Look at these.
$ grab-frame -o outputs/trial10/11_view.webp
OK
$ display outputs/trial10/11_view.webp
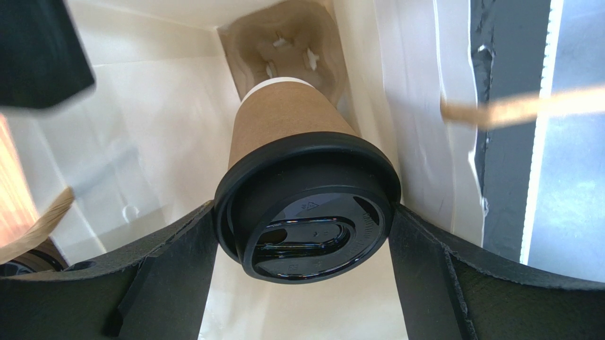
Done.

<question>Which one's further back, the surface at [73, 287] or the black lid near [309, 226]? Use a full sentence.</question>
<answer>Checking the surface at [73, 287] against the black lid near [309, 226], the farther from the camera turns out to be the black lid near [309, 226].</answer>
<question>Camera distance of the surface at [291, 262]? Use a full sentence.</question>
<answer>Judging by eye, the surface at [291, 262] is 13.9 centimeters from the camera.</answer>
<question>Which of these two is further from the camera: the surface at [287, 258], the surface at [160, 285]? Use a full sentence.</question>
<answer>Of the two, the surface at [287, 258] and the surface at [160, 285], the farther is the surface at [287, 258].</answer>
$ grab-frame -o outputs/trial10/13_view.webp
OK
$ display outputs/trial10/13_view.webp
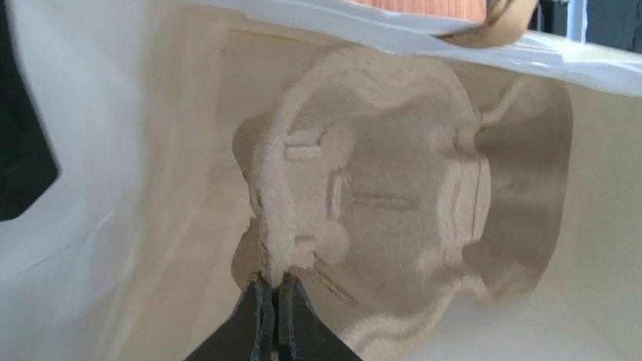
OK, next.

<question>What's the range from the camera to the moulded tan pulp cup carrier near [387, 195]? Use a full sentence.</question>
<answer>The estimated depth of the moulded tan pulp cup carrier near [387, 195] from the camera is 19.4 centimeters.</answer>
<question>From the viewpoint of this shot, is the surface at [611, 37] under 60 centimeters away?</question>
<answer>Yes</answer>
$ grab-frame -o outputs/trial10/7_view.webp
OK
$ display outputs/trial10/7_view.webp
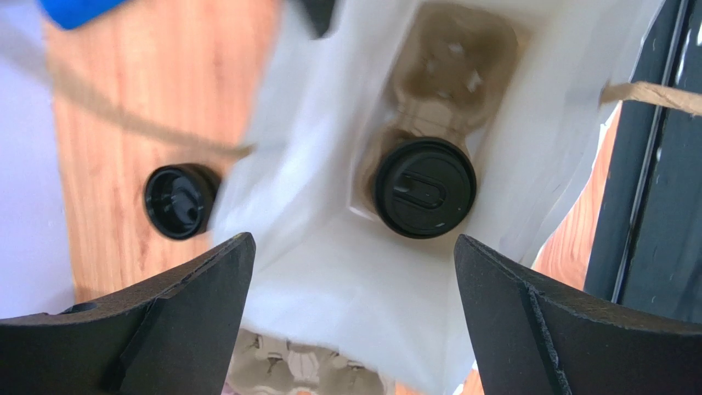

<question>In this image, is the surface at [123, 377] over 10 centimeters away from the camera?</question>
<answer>No</answer>
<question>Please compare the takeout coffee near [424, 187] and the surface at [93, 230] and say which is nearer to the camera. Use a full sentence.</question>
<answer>Weighing the takeout coffee near [424, 187] against the surface at [93, 230] for camera distance, the nearer is the takeout coffee near [424, 187].</answer>
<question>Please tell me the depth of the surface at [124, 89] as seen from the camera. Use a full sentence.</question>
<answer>Along the camera's viewing axis, the surface at [124, 89] is 46.5 centimeters out.</answer>
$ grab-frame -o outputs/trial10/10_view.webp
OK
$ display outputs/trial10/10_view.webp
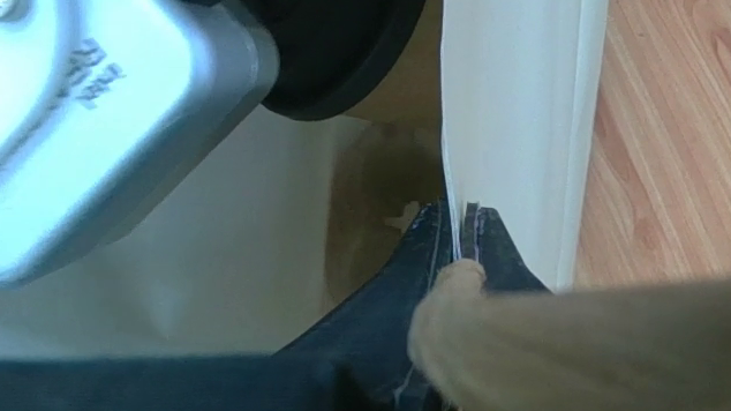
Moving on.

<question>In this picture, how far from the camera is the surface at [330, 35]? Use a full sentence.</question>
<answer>Looking through the camera, the surface at [330, 35] is about 21.4 centimeters away.</answer>
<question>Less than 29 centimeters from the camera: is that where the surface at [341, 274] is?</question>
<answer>No</answer>
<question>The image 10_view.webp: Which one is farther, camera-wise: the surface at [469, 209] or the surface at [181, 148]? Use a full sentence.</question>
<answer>Measured from the camera, the farther of the surface at [469, 209] and the surface at [181, 148] is the surface at [469, 209].</answer>
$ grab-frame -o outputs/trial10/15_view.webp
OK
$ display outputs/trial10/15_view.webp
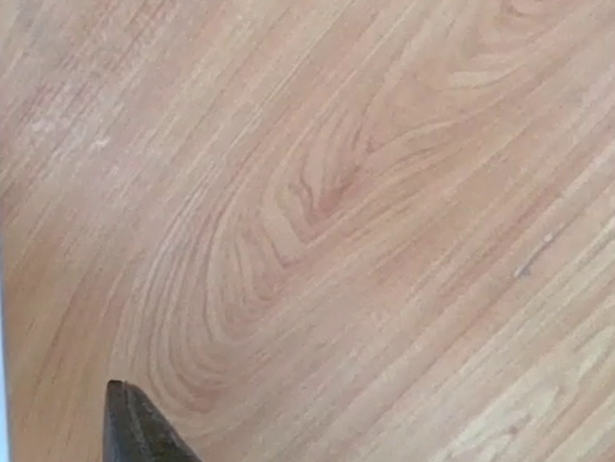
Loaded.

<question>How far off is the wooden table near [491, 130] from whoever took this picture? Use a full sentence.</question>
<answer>The camera is separated from the wooden table near [491, 130] by 24.0 centimeters.</answer>
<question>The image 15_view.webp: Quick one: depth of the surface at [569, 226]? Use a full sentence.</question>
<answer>The camera sees the surface at [569, 226] at a depth of 26.2 centimeters.</answer>
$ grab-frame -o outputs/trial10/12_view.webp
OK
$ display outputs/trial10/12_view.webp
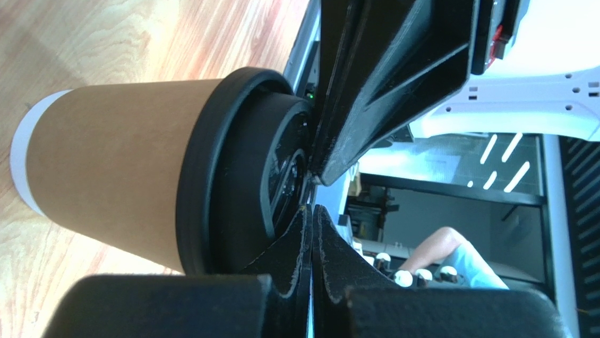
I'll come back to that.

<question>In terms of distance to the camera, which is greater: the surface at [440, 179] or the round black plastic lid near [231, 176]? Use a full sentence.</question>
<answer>Of the surface at [440, 179] and the round black plastic lid near [231, 176], the one sitting further away is the surface at [440, 179].</answer>
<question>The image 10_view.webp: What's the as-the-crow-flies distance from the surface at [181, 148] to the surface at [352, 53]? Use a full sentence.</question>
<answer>The surface at [352, 53] lies at a distance from the surface at [181, 148] of about 13.7 centimeters.</answer>
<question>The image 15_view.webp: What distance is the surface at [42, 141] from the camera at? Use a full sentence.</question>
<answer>The camera is separated from the surface at [42, 141] by 19.7 centimeters.</answer>
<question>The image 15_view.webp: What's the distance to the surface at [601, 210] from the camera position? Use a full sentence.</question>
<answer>Seen from the camera, the surface at [601, 210] lies at a depth of 26.3 centimeters.</answer>
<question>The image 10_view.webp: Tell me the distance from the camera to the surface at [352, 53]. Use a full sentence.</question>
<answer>The camera is separated from the surface at [352, 53] by 22.0 centimeters.</answer>
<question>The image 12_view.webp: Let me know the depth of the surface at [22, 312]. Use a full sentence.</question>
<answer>The picture puts the surface at [22, 312] at a depth of 14.8 centimeters.</answer>
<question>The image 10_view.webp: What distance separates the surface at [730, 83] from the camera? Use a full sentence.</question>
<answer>The depth of the surface at [730, 83] is 41.9 centimeters.</answer>
